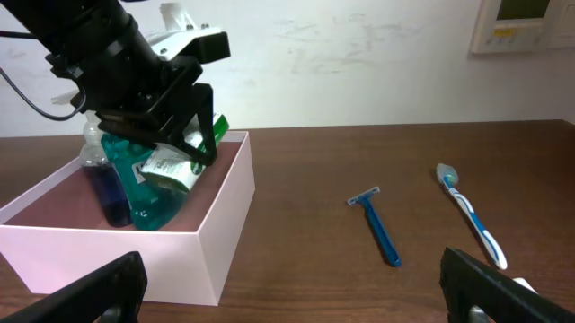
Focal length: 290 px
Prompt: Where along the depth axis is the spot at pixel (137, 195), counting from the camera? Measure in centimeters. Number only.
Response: 32.8

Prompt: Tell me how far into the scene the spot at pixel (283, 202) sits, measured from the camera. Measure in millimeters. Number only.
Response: 400

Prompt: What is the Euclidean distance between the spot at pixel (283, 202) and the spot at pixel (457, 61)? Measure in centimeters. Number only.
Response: 44.6

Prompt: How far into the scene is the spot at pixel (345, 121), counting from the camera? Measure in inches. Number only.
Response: 24.6

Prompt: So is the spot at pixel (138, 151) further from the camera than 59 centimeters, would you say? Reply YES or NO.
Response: NO

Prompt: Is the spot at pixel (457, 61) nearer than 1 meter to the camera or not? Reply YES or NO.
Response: YES

